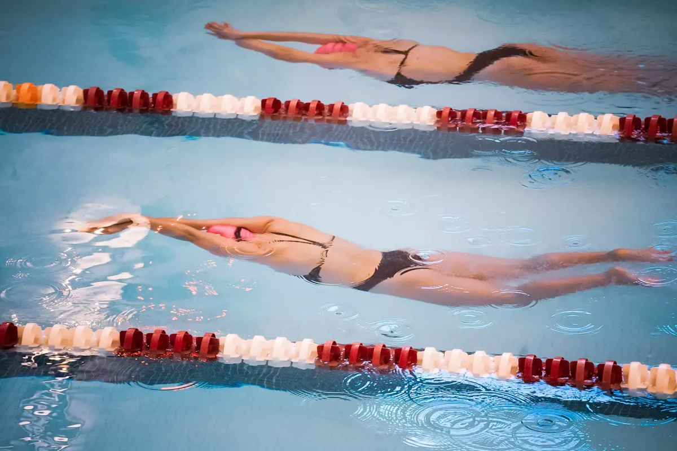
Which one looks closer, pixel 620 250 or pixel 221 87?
pixel 620 250

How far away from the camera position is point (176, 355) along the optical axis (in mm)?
5930

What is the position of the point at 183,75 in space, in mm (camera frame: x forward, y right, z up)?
(8578, -904, 874)

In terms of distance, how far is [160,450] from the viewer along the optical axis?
527cm

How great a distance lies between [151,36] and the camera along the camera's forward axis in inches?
356

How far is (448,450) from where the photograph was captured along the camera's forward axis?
526 centimetres

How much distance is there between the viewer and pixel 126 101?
819 cm

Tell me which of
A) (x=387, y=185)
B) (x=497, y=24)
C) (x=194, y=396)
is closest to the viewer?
(x=194, y=396)

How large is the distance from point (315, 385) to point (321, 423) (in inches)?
12.1

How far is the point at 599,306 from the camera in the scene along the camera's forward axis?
623 centimetres

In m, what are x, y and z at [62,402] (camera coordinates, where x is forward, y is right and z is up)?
(5.55, -1.04, -0.67)

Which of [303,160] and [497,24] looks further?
[497,24]

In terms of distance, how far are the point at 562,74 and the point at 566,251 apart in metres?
2.01

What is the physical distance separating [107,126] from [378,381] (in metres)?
2.86

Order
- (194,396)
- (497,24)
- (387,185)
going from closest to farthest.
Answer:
(194,396) < (387,185) < (497,24)

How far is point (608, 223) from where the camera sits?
691 cm

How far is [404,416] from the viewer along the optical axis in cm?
553

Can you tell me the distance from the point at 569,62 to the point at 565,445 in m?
3.68

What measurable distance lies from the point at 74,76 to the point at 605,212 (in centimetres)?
324

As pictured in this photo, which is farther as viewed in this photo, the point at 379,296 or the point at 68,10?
the point at 68,10

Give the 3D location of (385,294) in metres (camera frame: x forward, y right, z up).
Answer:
(6.39, 0.20, -0.30)

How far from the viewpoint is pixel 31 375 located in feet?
18.9

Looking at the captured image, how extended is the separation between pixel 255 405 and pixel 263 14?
4.21 meters
